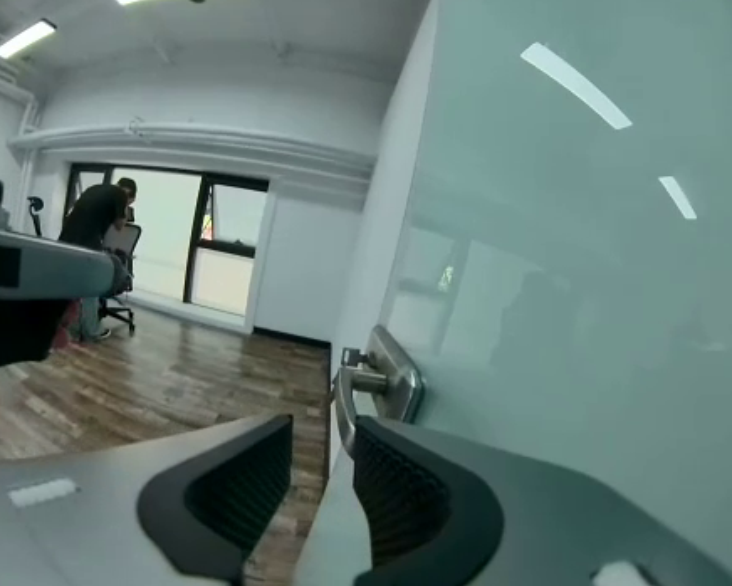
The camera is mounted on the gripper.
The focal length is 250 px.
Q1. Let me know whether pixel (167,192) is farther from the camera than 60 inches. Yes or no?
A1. Yes

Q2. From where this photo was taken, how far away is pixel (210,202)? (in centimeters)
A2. The depth is 239.5 centimeters.

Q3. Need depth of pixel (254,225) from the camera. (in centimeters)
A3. Approximately 251.9 centimeters.

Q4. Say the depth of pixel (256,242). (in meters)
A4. 2.557 meters or so.

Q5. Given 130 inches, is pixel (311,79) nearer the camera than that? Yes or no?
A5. Yes

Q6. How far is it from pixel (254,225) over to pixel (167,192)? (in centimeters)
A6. 119.9 centimeters or so.

